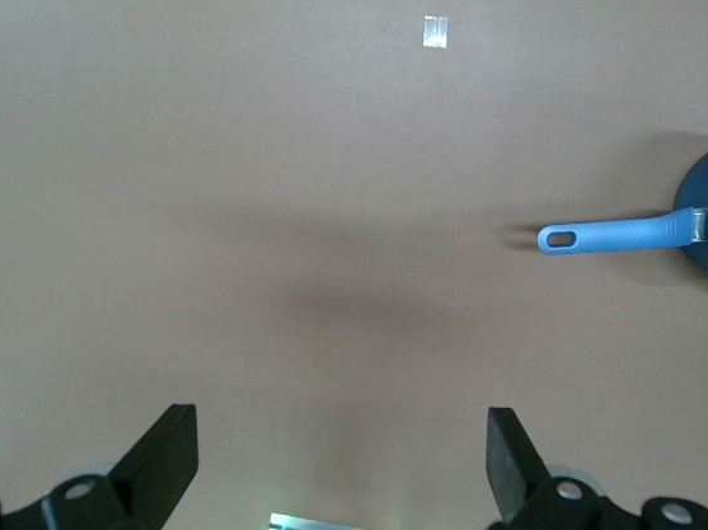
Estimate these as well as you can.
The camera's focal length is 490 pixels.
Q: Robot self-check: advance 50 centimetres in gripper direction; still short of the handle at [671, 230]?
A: no
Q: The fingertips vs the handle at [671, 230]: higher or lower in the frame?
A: lower
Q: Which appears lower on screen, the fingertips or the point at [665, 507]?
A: the point at [665, 507]
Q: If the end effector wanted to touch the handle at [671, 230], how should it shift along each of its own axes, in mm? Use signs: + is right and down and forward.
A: [300, -34, 319]
